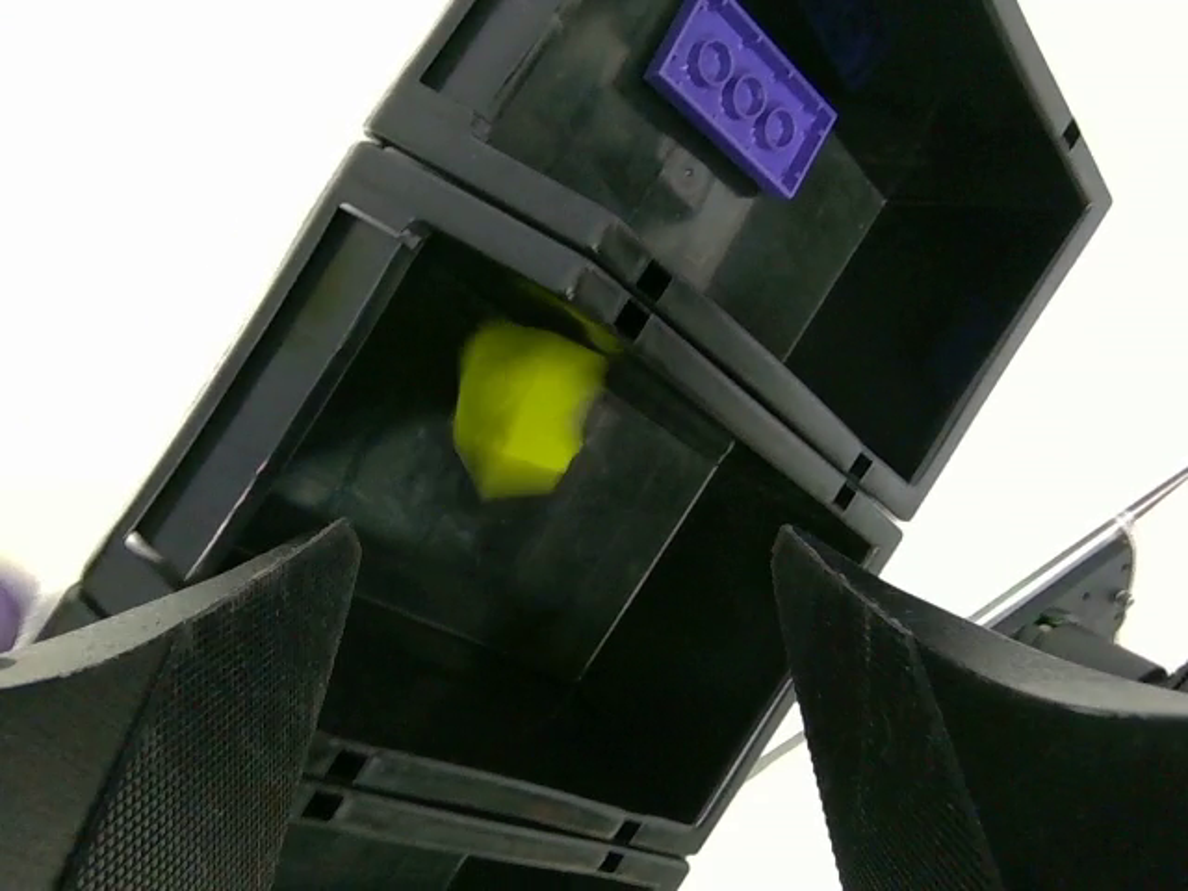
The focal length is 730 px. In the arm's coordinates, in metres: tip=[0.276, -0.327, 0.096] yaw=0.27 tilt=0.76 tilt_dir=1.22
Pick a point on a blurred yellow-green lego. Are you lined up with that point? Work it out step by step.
Blurred yellow-green lego: at (524, 405)
Spot straight below the gripper: (489, 478)
Error right in the picture: about 0.008 m
Error up in the picture: about 0.018 m
Picture right, in the arm's axes = (cos(yaw), sin(yaw)) = (cos(0.27), sin(0.27)) = (0.964, 0.267)
Picture up, in the arm's axes = (-sin(yaw), cos(yaw)) = (-0.267, 0.964)
Move = error right * picture right + error up * picture up = 0.008 * (0.964, 0.267) + 0.018 * (-0.267, 0.964) = (0.003, 0.019) m
Goal = tip + move = (0.276, -0.327) + (0.003, 0.019) = (0.279, -0.308) m
Length of the move = sqrt(0.003^2 + 0.019^2) = 0.019 m
Lined up (within 0.02 m)? 0.019 < 0.02, so yes
